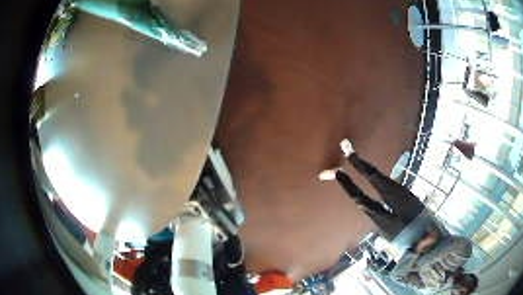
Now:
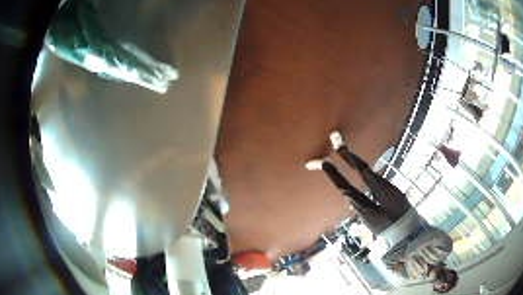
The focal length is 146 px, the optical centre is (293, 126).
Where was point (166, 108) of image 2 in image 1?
[194, 65]
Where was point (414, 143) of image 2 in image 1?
[428, 143]
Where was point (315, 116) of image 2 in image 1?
[322, 125]
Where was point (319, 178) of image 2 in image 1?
[334, 190]
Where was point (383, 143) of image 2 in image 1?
[396, 147]
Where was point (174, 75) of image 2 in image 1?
[201, 47]
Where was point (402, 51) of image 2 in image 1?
[399, 52]
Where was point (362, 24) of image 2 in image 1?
[353, 33]
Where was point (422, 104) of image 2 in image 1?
[429, 103]
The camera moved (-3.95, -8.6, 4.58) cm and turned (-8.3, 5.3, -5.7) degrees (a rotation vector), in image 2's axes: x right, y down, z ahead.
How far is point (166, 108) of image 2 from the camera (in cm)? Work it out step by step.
Same point in image 1: (194, 65)
Lens distortion: too large to triangulate
Depth ≈ 6.8 cm
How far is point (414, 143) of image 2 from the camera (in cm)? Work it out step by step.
Same point in image 1: (428, 143)
Lens distortion: too large to triangulate
Depth ≈ 220.3 cm
